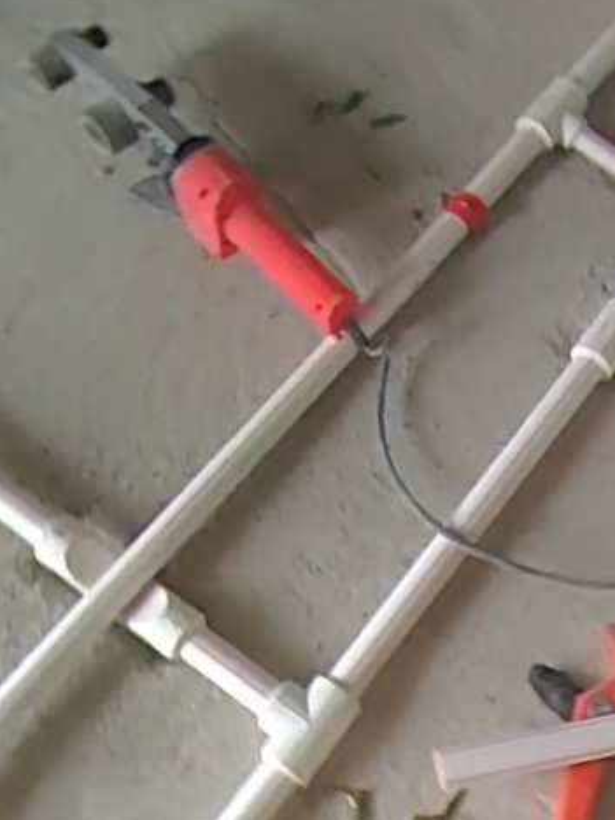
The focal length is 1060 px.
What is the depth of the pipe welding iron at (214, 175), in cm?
83.6
